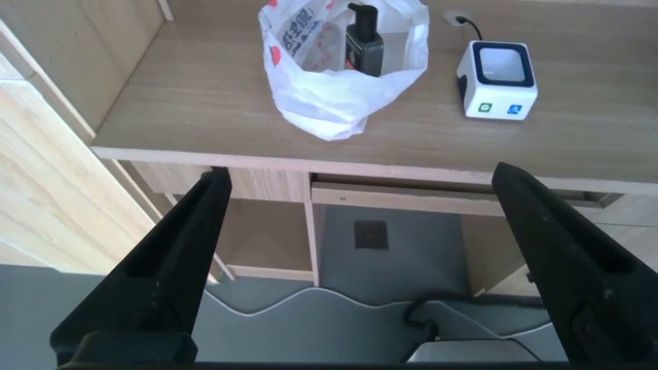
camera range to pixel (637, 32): 67.8cm
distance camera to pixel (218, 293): 108.1cm
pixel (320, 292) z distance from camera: 108.9cm
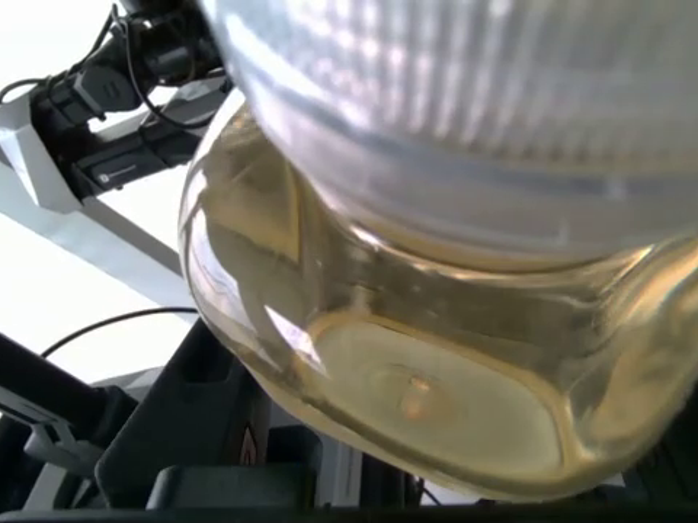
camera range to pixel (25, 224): 128.1cm
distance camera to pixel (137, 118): 51.0cm
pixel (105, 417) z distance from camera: 31.9cm
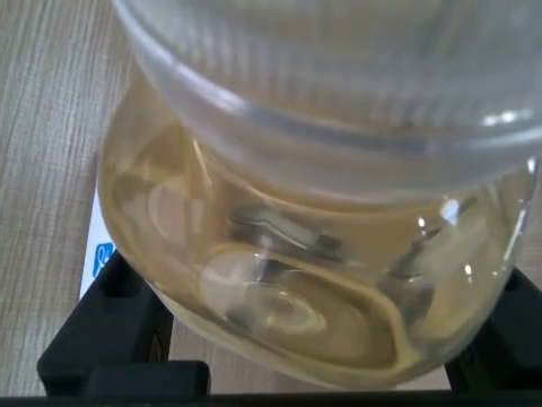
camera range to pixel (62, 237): 18.5cm
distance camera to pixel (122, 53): 22.9cm
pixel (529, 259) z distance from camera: 34.5cm
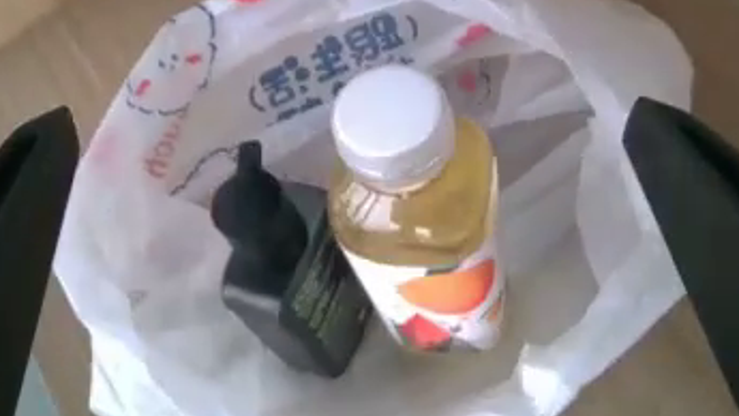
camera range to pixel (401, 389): 34.4cm
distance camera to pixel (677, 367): 33.6cm
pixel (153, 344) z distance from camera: 31.9cm
